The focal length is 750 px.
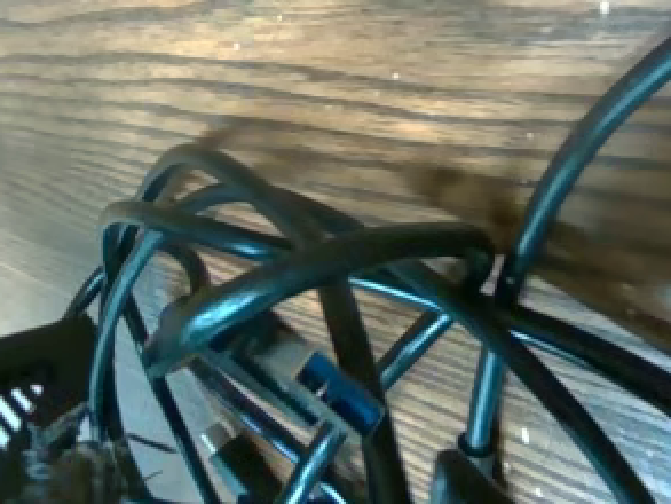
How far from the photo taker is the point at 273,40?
13.2 centimetres

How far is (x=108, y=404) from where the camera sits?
0.633 ft

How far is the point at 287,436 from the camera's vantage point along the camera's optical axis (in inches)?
7.24

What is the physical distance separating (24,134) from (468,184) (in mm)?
166

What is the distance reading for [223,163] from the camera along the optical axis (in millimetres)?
140

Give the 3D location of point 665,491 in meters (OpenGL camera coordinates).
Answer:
(0.050, -0.036, -0.118)

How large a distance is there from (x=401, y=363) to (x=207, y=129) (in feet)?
0.210

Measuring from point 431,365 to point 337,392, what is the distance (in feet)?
0.139

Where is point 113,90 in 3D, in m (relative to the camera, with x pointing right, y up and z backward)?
(-0.055, 0.040, -0.178)

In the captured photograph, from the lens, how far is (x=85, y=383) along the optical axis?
7.66 inches

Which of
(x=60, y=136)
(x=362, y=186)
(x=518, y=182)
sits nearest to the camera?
(x=518, y=182)

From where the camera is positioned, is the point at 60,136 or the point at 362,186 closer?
the point at 362,186

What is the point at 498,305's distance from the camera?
0.118 meters

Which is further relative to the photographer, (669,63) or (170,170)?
(170,170)

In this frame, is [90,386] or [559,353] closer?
[559,353]

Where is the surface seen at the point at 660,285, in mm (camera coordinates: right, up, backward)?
(43, -4, -102)

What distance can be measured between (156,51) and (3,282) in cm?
19.7

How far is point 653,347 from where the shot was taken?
0.353ft

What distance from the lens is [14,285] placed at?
0.303 m

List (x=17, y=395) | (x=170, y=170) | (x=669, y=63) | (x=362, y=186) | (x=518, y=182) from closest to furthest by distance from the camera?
1. (x=669, y=63)
2. (x=518, y=182)
3. (x=362, y=186)
4. (x=170, y=170)
5. (x=17, y=395)

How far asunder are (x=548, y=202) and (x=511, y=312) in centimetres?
2.0

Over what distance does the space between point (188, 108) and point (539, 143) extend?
82mm

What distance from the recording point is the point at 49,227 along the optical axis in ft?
0.814
